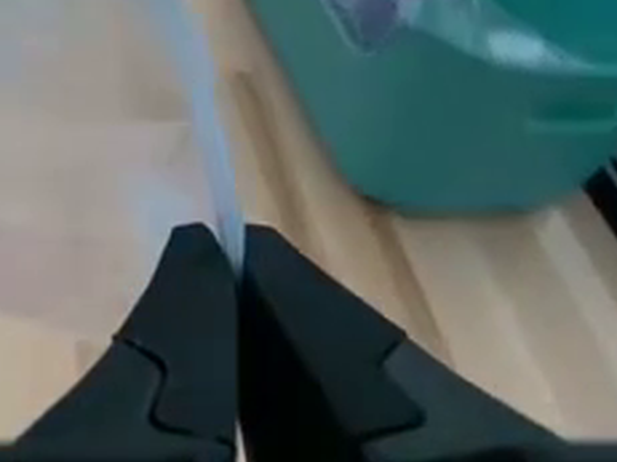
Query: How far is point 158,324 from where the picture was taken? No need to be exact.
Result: I'd estimate 3 inches.
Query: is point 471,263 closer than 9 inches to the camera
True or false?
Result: false
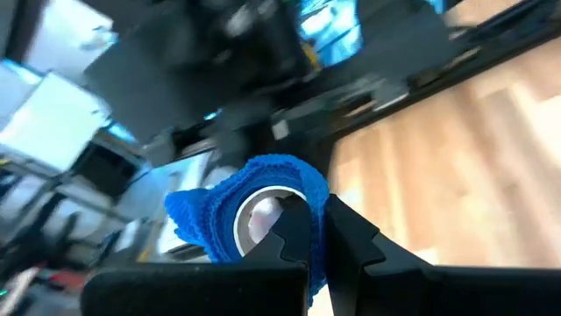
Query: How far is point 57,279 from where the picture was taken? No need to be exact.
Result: I'd estimate 98 inches.
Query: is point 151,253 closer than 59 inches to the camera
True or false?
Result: false
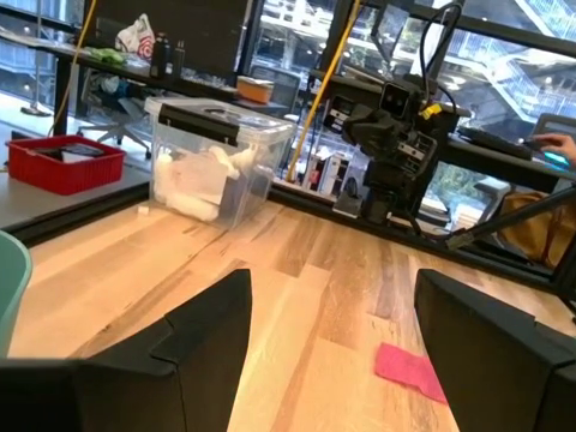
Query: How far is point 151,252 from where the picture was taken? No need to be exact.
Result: I'd estimate 18 inches.
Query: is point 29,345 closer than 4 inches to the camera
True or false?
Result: false
